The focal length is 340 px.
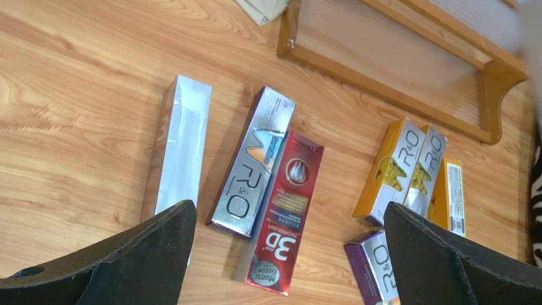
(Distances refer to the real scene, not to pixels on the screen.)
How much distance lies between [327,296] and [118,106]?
0.350 meters

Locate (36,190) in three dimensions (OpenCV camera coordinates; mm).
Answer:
(-228, 37, 339)

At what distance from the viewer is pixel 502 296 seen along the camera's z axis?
6.4cm

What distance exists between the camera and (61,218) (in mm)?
341

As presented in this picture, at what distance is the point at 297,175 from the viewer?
1.393ft

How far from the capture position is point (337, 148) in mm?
512

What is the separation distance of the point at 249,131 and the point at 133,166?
0.444 ft

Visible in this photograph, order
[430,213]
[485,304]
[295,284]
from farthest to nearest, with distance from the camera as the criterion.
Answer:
[430,213] > [295,284] > [485,304]

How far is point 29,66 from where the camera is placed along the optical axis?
0.367 meters

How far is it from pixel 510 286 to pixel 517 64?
22.86 inches

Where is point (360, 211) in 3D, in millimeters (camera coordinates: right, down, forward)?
(129, 85, 480)

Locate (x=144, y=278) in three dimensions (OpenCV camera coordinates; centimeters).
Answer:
(-3.6, 3.6, 9.8)

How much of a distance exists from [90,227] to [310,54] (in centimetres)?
36.2

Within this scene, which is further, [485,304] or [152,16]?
[152,16]

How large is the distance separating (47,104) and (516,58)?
63.6cm

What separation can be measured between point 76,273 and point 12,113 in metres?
0.354

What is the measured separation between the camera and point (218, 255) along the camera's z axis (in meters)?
0.395

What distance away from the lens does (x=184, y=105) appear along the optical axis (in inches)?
14.32

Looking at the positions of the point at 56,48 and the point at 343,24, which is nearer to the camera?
the point at 56,48

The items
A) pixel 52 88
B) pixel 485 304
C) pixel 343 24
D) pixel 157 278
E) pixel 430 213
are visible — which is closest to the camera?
pixel 485 304

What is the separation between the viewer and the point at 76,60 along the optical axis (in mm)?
388

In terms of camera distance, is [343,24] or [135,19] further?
[343,24]

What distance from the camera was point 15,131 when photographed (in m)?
0.346
